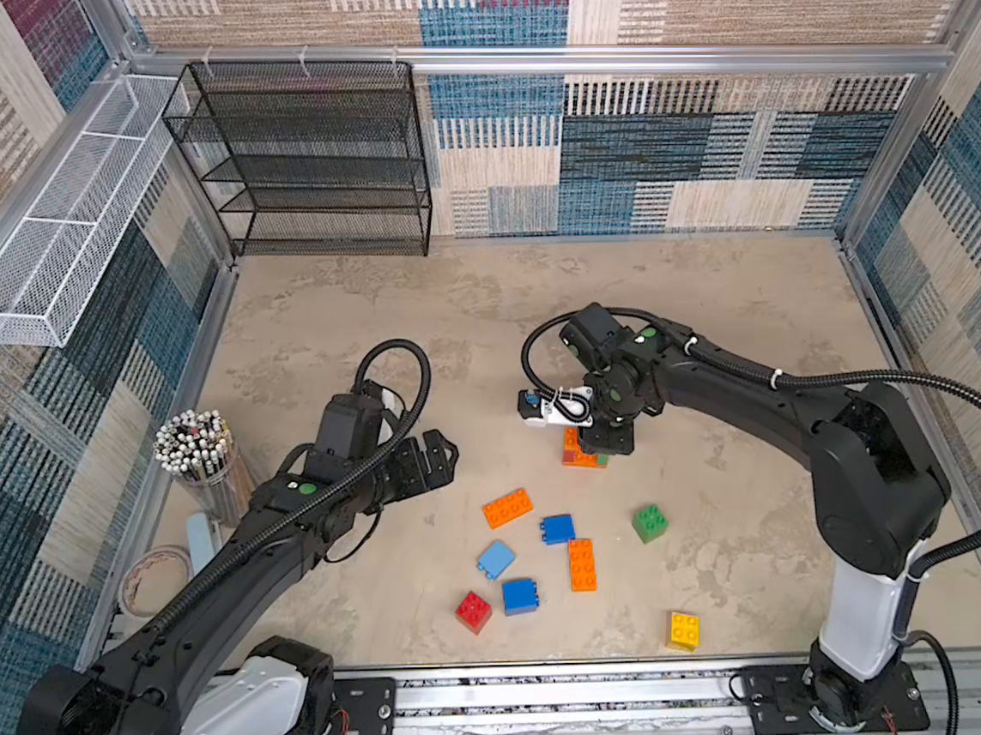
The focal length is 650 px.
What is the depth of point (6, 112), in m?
0.740
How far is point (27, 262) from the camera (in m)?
0.725
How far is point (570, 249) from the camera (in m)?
1.221
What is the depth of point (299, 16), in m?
0.924
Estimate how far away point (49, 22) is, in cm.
81.5
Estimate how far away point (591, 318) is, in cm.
75.0
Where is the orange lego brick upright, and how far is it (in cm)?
(582, 570), 85.0 cm
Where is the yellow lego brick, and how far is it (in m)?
(686, 633), 0.771 m
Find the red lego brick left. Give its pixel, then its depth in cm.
(473, 612), 78.5 cm
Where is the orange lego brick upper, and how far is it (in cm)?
(516, 505), 90.0 cm
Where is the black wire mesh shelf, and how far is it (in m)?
(294, 157), 1.119 m
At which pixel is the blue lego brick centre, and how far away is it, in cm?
(559, 529), 88.6 cm
